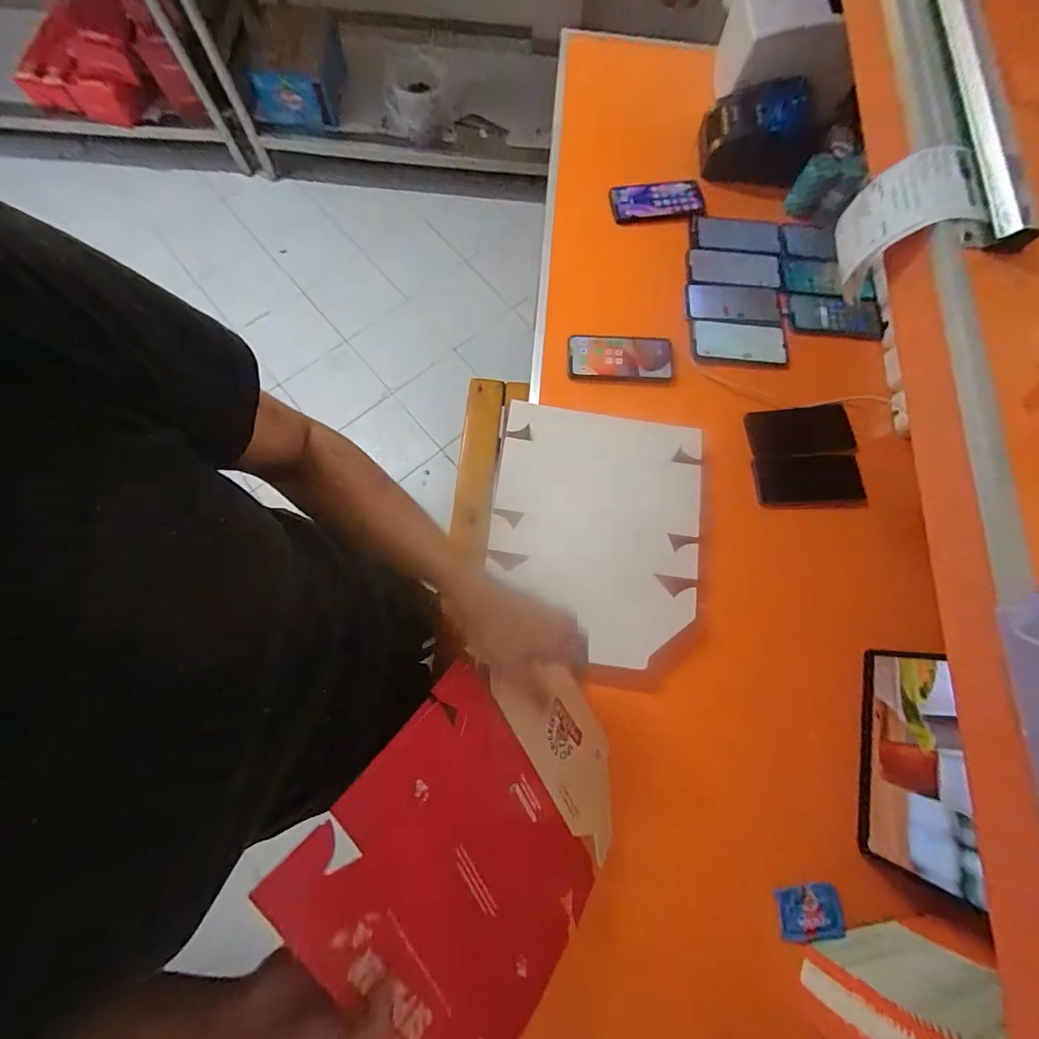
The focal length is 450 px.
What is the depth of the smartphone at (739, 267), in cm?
79.0
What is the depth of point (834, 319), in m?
0.772
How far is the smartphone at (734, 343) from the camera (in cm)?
75.0
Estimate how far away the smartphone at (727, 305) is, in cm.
77.4
